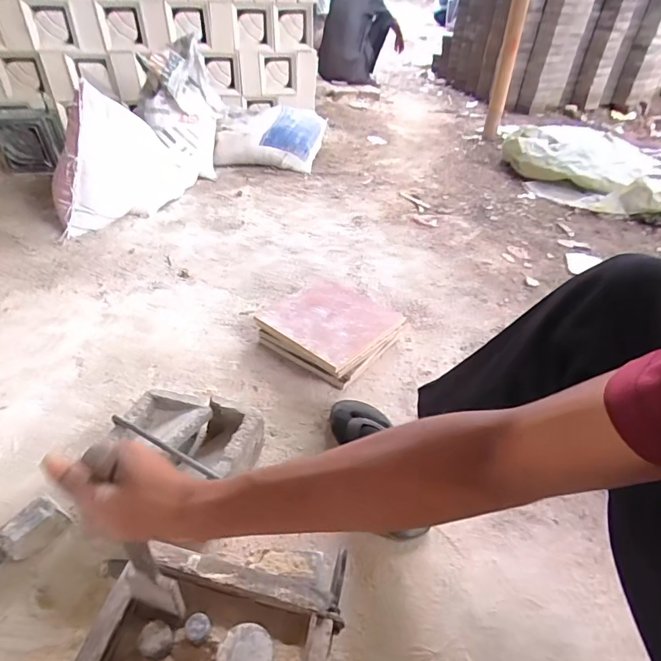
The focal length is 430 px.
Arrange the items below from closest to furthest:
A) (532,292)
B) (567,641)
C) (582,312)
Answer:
(582,312) → (567,641) → (532,292)

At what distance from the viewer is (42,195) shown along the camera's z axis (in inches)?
56.41

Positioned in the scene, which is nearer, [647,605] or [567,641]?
[647,605]

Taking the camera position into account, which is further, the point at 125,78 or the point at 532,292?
the point at 125,78

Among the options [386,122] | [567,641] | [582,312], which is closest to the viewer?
[582,312]

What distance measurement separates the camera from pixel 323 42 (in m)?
2.464

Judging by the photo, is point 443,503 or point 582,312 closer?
point 443,503

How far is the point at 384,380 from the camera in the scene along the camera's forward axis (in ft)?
3.045

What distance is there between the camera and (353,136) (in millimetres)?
2094

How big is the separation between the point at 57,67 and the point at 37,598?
1.973 metres

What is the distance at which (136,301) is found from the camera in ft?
3.441

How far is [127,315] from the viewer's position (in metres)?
0.994

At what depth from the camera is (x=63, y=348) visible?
0.902m

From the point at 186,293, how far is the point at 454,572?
847 millimetres

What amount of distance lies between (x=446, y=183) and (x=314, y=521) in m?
1.765

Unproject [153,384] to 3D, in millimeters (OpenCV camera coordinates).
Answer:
(-358, 110, 869)

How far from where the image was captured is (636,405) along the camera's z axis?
0.808 ft

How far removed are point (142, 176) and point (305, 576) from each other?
4.335ft

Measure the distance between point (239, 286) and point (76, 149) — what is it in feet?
2.126

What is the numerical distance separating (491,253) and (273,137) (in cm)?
93.7

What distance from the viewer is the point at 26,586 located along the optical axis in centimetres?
58.4

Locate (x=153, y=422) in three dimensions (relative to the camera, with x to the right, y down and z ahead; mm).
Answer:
(-296, 154, 718)

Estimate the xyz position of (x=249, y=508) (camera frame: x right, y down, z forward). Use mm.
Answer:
(-65, 142, 342)
